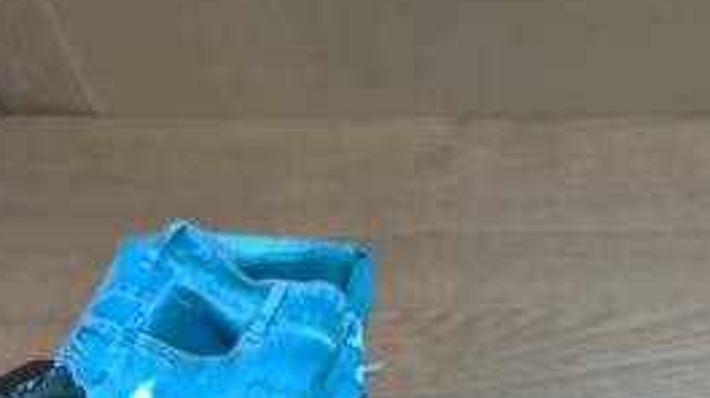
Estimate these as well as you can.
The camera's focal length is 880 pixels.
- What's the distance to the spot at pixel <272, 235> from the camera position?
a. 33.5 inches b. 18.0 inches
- a
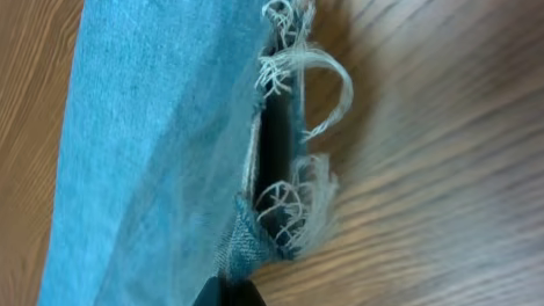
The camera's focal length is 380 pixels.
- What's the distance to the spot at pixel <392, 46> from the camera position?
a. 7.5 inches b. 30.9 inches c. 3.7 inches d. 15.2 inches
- a
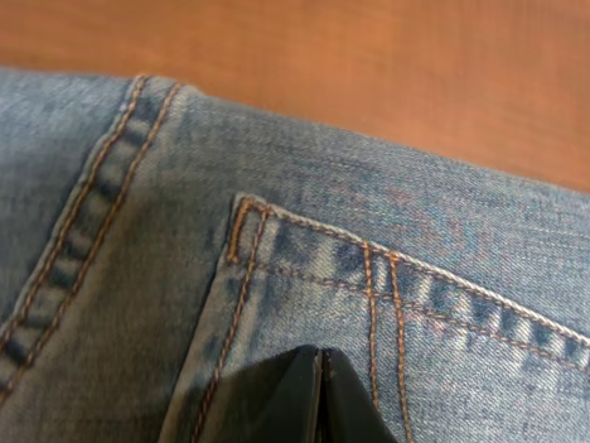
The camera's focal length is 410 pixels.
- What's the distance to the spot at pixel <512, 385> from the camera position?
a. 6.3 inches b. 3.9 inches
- b
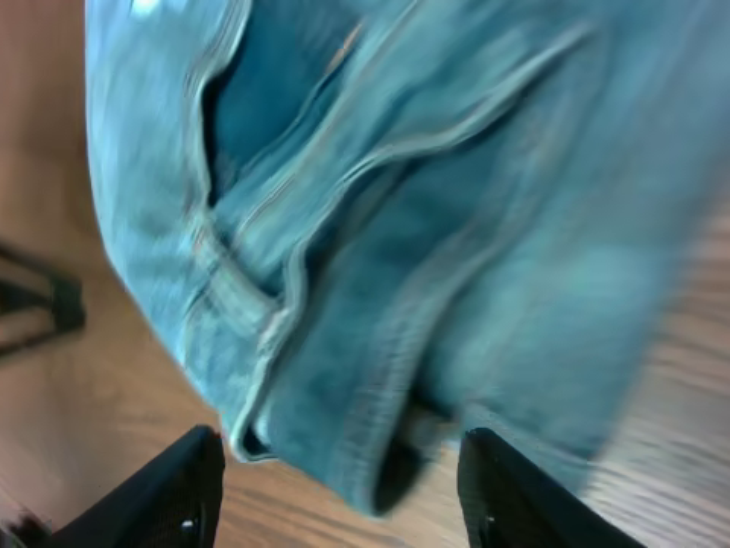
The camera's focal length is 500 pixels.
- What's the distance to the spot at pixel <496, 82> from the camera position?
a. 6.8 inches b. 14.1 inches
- a
